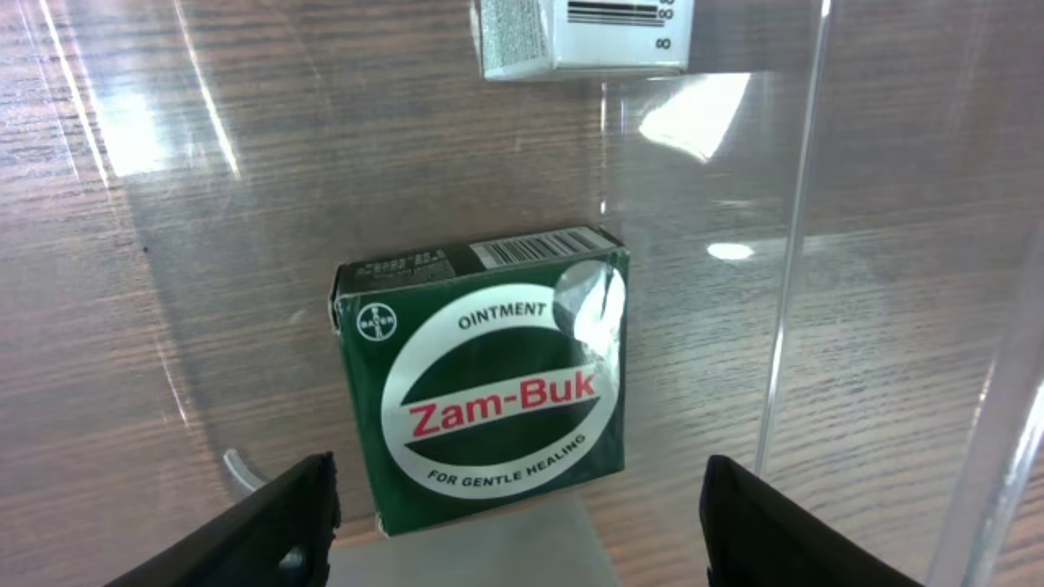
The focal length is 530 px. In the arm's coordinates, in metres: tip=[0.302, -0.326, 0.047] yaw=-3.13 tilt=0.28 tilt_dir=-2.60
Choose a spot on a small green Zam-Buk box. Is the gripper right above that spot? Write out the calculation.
Small green Zam-Buk box: pixel (480, 323)
Going straight down, the gripper lands at: (493, 413)
Offset right in the image ~ -0.003 m
Offset up in the image ~ 0.021 m
Image right, in the arm's axes = (cos(yaw), sin(yaw)) = (cos(-3.13), sin(-3.13)) = (-1.000, -0.012)
Image up, in the arm's axes = (-sin(yaw), cos(yaw)) = (0.012, -1.000)
Move = offset right * image right + offset up * image up = -0.003 * (-1.000, -0.012) + 0.021 * (0.012, -1.000) = (0.003, -0.021) m
Target = tip + move = (0.302, -0.326) + (0.003, -0.021) = (0.305, -0.347) m
Distance to move = sqrt(0.003**2 + (-0.021)**2) = 0.021 m
Lined up (within 0.02 m)? 0.021 >= 0.02, so no
